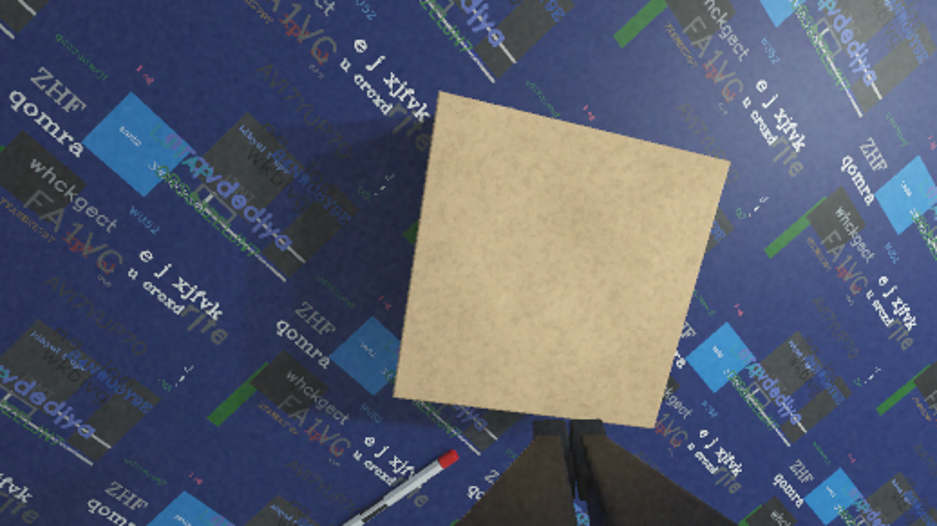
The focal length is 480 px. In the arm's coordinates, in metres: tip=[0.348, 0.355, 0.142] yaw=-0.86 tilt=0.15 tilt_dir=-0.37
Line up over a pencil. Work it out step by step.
Pencil: at (388, 501)
Going straight down, the gripper lands at: (513, 314)
Error right in the picture ≈ -0.081 m
Error up in the picture ≈ -0.146 m
Picture right, in the arm's axes = (cos(yaw), sin(yaw)) = (cos(-0.86), sin(-0.86)) = (0.652, -0.758)
Picture up, in the arm's axes = (-sin(yaw), cos(yaw)) = (0.758, 0.652)
Move = error right × picture right + error up × picture up = -0.081 × (0.652, -0.758) + (-0.146) × (0.758, 0.652) = (-0.163, -0.034) m
Goal = tip + move = (0.348, 0.355) + (-0.163, -0.034) = (0.185, 0.321) m
Distance to move = √((-0.163)² + (-0.034)²) = 0.167 m
Lined up to begin with (within 0.02 m)? 0.167 ≥ 0.02, so no
